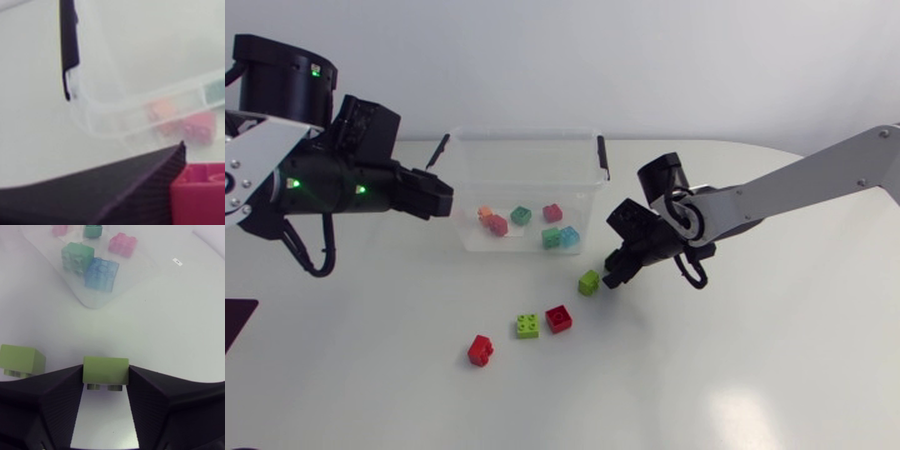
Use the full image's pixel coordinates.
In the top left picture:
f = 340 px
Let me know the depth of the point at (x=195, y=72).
About 39 cm.
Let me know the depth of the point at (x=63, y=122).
About 43 cm.
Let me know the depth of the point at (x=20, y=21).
About 59 cm.
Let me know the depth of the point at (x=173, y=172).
About 10 cm.
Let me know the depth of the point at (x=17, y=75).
About 50 cm.
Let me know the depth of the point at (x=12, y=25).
About 59 cm.
